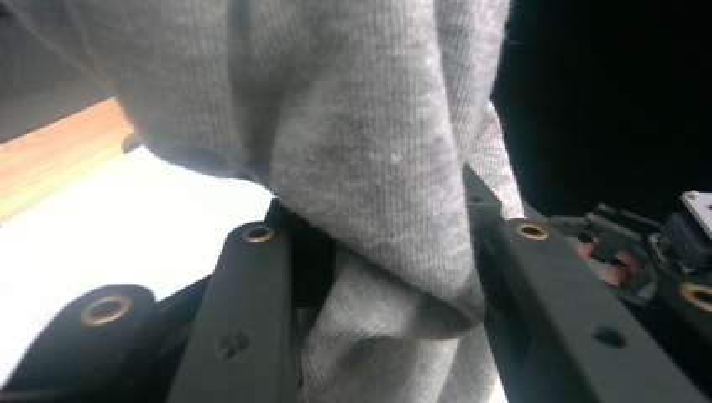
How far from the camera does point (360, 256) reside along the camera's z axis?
79 millimetres

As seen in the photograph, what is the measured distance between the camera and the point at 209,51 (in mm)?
68

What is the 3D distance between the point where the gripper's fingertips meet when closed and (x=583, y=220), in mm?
334

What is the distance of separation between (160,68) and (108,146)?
40.9 cm

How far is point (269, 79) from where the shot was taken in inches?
2.82

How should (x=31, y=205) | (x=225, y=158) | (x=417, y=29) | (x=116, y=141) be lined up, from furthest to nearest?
(x=116, y=141) > (x=31, y=205) > (x=225, y=158) > (x=417, y=29)

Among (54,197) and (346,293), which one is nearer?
(346,293)

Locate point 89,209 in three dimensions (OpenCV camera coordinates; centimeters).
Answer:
(-25.3, 0.7, 34.3)

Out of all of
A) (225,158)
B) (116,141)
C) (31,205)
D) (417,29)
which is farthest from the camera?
(116,141)

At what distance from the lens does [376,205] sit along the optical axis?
68 millimetres

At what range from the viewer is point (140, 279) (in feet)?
1.055

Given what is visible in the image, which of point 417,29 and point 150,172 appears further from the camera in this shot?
point 150,172

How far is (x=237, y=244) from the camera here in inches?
2.99

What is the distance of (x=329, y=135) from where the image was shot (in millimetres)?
67

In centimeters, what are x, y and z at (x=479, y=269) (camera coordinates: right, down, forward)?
(2.9, 1.6, 8.6)

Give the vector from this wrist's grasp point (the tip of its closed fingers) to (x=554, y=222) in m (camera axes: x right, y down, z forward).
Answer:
(0.191, 0.025, 0.249)

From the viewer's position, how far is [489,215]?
8.4 centimetres

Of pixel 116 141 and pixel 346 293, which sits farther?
pixel 116 141

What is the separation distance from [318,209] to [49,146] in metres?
0.447

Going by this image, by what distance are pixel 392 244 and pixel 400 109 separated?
25 mm

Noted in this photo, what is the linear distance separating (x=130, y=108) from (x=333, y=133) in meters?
0.043

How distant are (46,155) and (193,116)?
1.379 ft

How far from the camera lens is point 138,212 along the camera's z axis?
35.5 centimetres

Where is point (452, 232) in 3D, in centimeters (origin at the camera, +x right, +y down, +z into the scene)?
(1.9, 0.6, 7.1)

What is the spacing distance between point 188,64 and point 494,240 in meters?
0.074

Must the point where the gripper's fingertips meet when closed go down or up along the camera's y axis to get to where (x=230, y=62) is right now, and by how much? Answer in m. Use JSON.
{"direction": "up", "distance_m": 0.022}

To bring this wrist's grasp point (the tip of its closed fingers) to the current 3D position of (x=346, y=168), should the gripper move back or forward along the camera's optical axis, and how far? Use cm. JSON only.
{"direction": "back", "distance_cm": 4.0}
